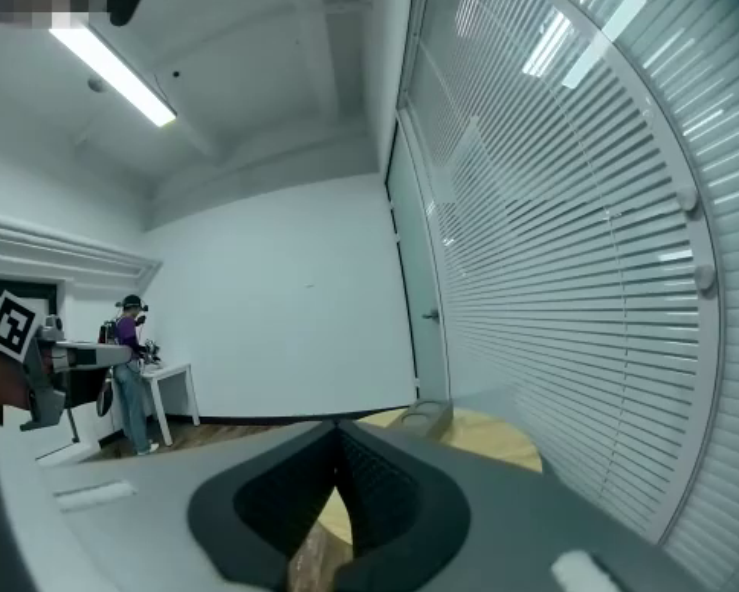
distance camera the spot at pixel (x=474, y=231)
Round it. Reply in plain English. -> Approximately 3 feet.
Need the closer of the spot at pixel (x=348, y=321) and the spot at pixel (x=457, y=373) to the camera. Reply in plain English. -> It looks like the spot at pixel (x=457, y=373) is nearer.
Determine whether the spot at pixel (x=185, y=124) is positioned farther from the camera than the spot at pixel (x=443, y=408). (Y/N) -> Y
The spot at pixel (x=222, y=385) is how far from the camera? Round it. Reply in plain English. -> 7 feet or so.
